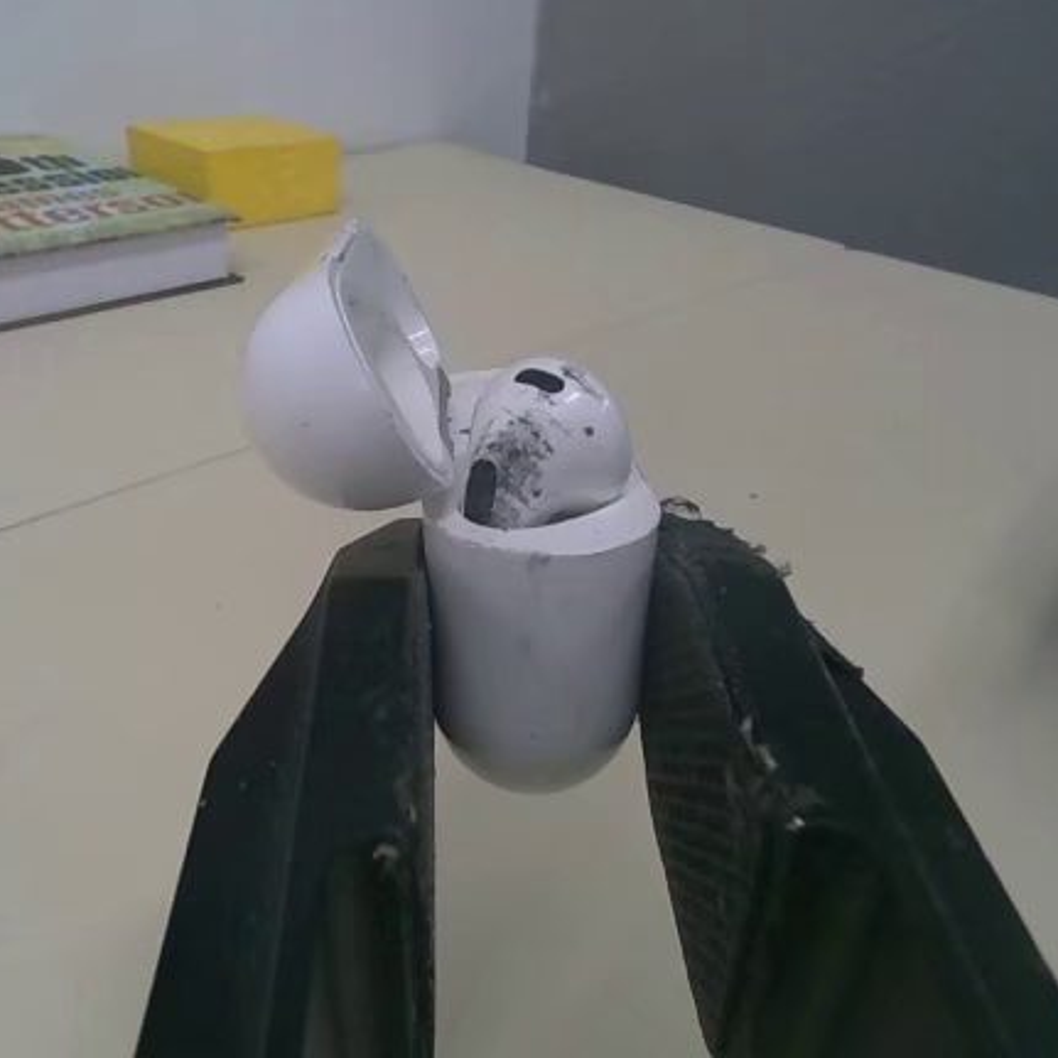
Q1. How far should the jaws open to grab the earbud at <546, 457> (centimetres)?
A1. 1.3 cm

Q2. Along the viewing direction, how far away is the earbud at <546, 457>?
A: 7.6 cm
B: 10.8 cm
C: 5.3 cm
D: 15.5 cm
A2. A

